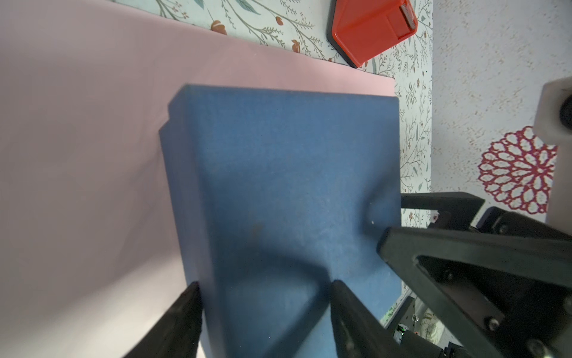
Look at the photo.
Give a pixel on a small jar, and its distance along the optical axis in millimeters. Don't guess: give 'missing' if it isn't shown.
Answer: missing
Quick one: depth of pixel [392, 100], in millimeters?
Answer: 123 millimeters
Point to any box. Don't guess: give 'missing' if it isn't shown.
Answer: [278, 186]
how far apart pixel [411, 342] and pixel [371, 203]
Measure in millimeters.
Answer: 368 millimeters
